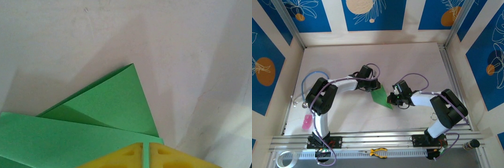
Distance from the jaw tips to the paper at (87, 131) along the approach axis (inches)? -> 0.5
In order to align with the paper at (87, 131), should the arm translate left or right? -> left
